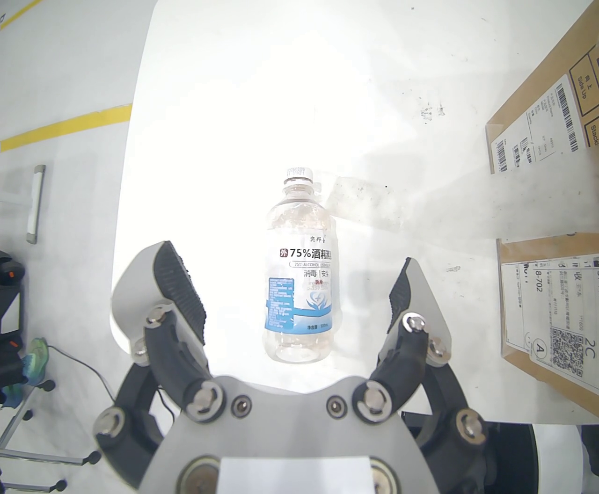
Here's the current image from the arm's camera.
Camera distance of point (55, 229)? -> 117 cm.
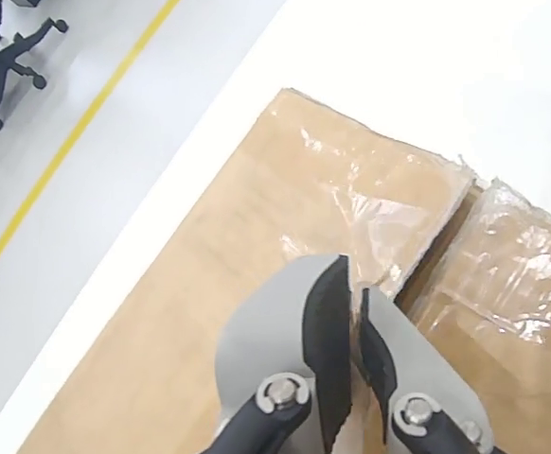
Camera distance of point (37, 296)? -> 182 cm.
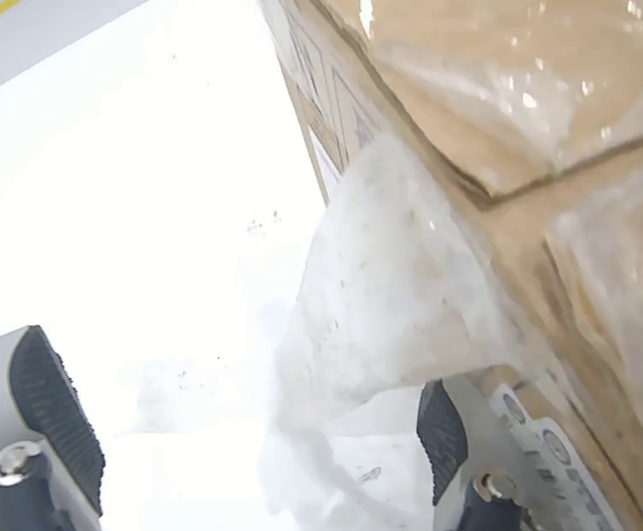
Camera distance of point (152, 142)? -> 32 cm.
